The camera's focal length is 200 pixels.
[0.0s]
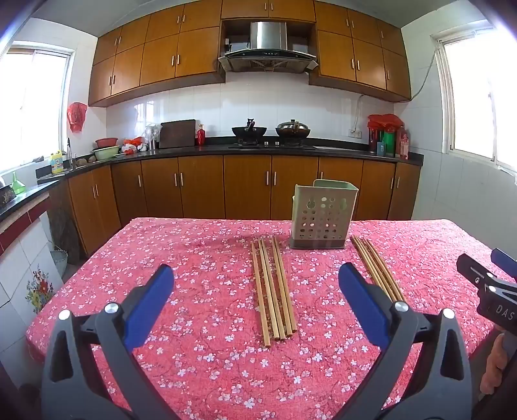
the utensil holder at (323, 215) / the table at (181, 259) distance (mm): 310
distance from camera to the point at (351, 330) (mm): 218
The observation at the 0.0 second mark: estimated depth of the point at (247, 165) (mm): 1543
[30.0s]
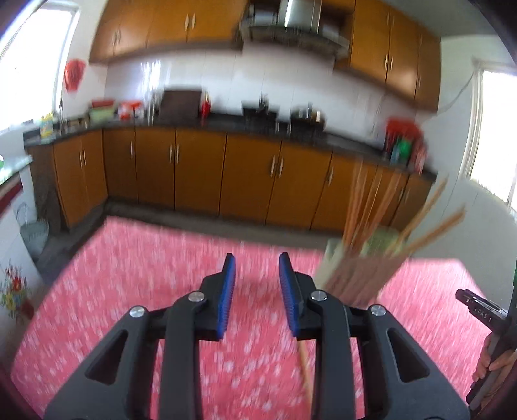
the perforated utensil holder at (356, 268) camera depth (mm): 252
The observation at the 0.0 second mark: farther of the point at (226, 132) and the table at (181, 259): point at (226, 132)
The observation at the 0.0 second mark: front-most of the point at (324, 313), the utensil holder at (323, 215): point at (324, 313)
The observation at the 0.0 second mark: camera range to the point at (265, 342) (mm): 212
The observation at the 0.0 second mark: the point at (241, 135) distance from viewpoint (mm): 1661
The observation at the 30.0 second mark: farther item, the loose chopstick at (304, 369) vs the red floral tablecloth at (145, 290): red floral tablecloth
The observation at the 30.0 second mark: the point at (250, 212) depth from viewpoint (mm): 1592
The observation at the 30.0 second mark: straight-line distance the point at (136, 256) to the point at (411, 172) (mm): 1946
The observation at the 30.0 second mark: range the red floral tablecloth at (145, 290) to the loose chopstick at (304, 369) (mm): 280
